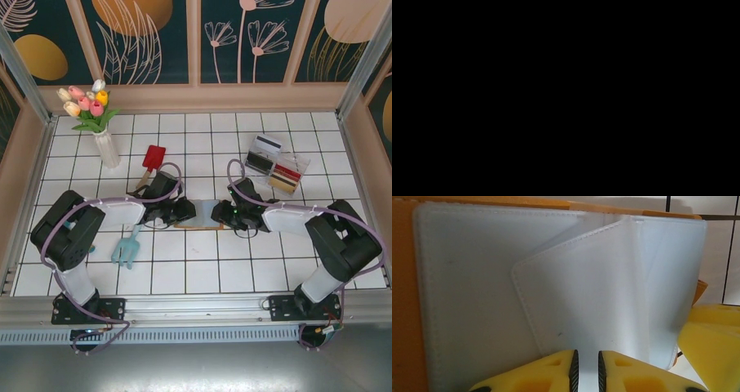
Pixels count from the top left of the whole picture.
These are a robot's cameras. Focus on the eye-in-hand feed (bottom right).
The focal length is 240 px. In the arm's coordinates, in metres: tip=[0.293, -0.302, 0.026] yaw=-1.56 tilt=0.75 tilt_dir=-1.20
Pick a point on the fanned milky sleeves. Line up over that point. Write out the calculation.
Fanned milky sleeves: at (575, 279)
Going straight down, the gripper lands at: (584, 358)
Gap right in the picture ≈ -0.005 m
Gap up in the picture ≈ 0.033 m
Picture right, in the arm's axes = (cos(yaw), sin(yaw)) = (cos(-1.56), sin(-1.56)) = (0.011, -1.000)
Picture up, in the arm's axes = (-sin(yaw), cos(yaw)) = (1.000, 0.011)
Move = gap right · picture right + gap up · picture up = -0.005 · (0.011, -1.000) + 0.033 · (1.000, 0.011) = (0.033, 0.005) m
New position = tip + move = (0.293, -0.302) + (0.033, 0.005) = (0.326, -0.297) m
Distance to move = √(0.033² + 0.005²) = 0.033 m
Lined up already (within 0.02 m)? 0.033 ≥ 0.02, so no
